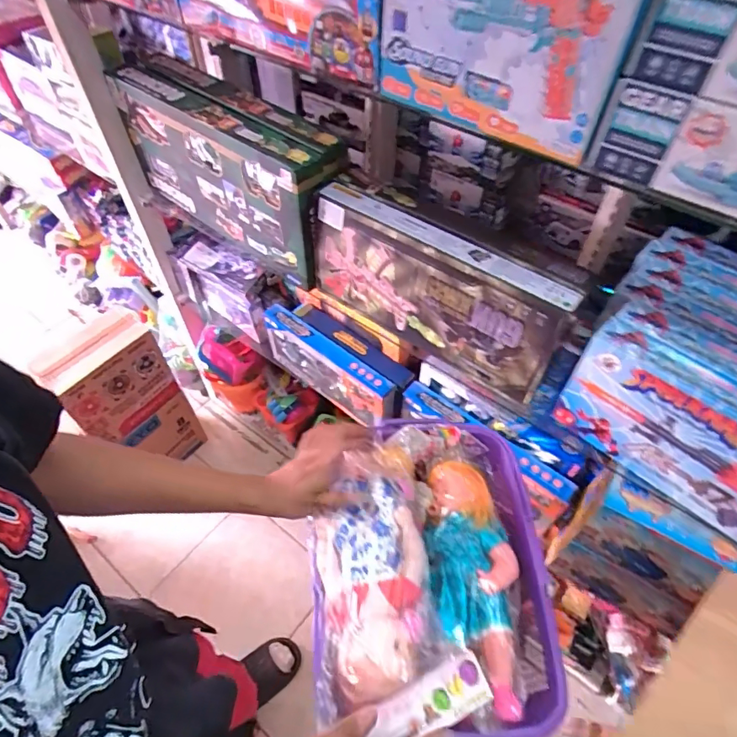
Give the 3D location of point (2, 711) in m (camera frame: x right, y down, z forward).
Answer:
(-0.192, 0.180, 0.256)

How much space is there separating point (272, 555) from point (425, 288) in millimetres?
1074

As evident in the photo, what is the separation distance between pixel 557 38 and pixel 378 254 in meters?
0.401

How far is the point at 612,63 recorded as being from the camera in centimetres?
40.9

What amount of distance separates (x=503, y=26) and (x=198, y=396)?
1544 mm

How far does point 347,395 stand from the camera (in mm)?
1072

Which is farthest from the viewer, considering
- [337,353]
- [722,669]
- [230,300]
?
[230,300]

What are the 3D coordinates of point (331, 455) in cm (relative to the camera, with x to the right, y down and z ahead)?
(-4.9, 11.5, 64.5)

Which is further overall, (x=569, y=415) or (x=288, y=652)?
(x=288, y=652)

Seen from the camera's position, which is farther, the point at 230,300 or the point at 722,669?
the point at 230,300

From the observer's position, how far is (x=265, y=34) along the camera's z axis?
2.079ft

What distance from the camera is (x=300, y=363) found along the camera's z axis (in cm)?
114.6

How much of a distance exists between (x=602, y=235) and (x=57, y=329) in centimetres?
206.1

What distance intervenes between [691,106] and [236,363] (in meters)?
1.234

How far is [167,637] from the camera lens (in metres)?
0.515

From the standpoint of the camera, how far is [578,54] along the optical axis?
0.407 m

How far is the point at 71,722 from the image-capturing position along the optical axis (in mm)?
312

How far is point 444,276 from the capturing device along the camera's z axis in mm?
717

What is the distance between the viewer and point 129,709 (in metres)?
0.350

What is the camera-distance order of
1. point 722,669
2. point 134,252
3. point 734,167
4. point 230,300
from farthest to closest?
point 134,252, point 230,300, point 722,669, point 734,167

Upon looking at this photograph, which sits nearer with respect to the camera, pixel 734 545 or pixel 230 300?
pixel 734 545

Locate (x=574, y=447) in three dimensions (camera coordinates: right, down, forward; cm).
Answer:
(34.5, 13.2, 82.0)

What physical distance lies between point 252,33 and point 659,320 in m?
0.651
